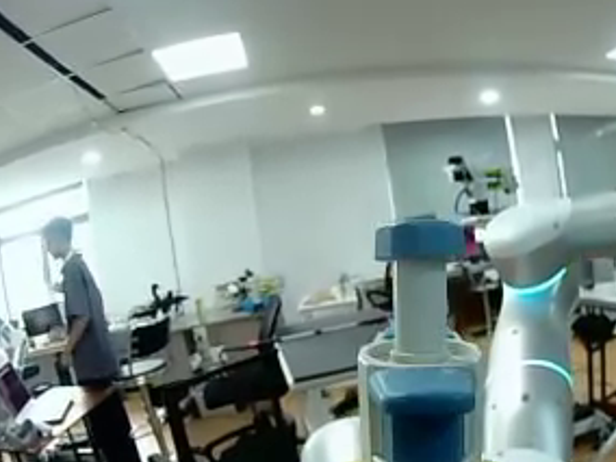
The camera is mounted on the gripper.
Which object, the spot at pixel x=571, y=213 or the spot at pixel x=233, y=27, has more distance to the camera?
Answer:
The spot at pixel x=233, y=27.
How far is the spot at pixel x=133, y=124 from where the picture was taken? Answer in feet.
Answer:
About 12.2 feet.
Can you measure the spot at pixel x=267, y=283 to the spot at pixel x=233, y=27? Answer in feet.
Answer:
About 7.4 feet.
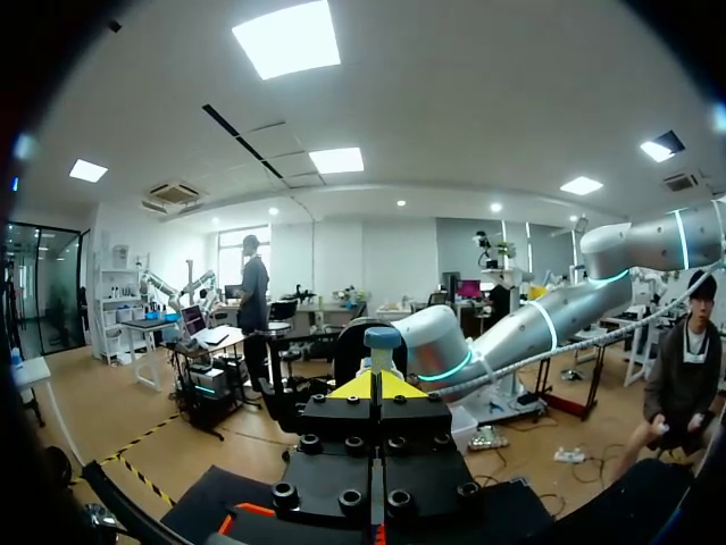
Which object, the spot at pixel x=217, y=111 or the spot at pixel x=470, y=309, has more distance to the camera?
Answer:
The spot at pixel x=470, y=309.
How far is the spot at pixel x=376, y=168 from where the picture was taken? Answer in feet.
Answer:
About 9.8 feet.
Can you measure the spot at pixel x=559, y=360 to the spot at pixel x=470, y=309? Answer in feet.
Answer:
About 6.6 feet.
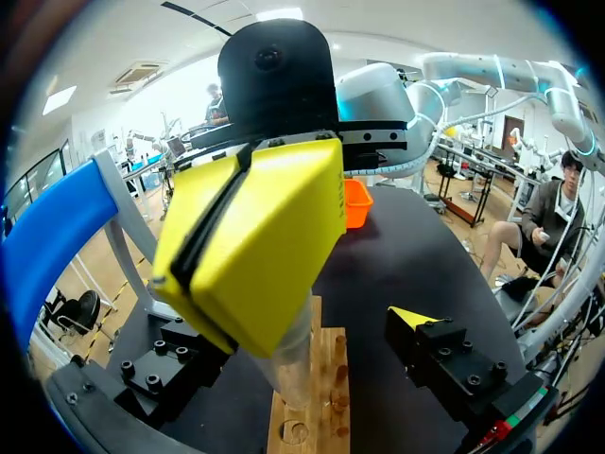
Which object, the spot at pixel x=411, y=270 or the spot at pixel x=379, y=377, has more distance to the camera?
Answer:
The spot at pixel x=411, y=270.
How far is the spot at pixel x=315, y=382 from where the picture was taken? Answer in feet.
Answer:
About 0.6 feet.
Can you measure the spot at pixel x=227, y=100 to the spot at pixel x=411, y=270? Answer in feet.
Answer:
About 1.2 feet.
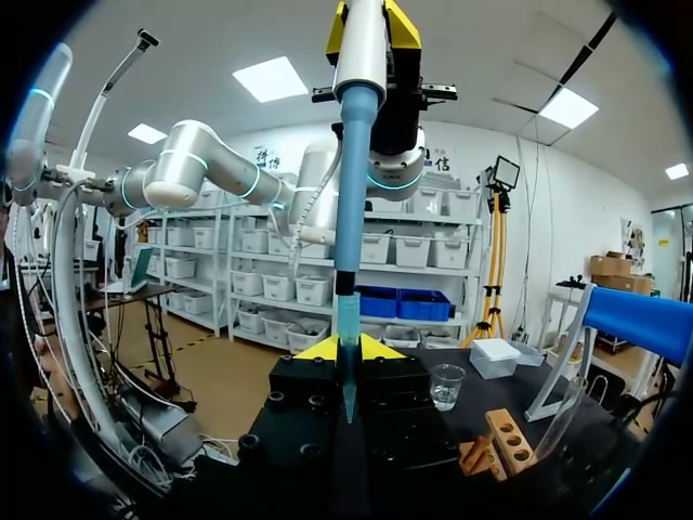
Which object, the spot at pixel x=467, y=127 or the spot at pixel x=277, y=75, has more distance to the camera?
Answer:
The spot at pixel x=467, y=127.
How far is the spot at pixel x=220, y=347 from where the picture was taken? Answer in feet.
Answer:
About 6.2 feet.
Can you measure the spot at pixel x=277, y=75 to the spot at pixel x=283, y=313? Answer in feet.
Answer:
About 7.8 feet.
